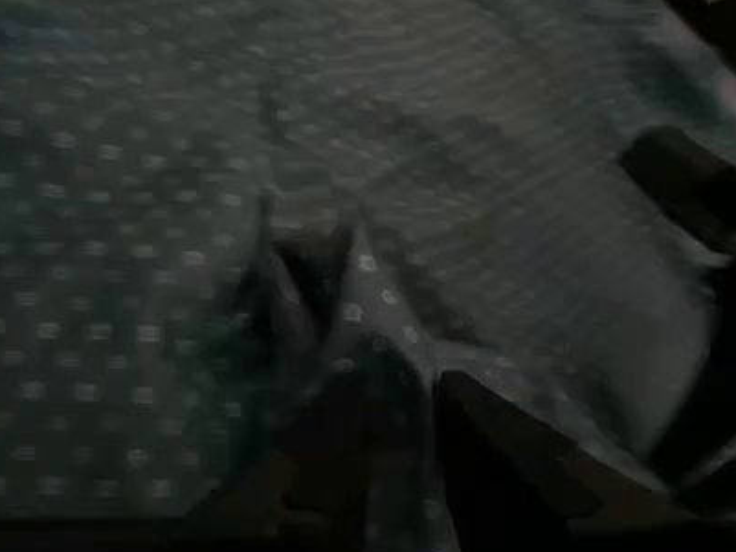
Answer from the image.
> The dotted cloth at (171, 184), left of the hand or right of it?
Left
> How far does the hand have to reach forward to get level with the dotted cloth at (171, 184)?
0.071 meters
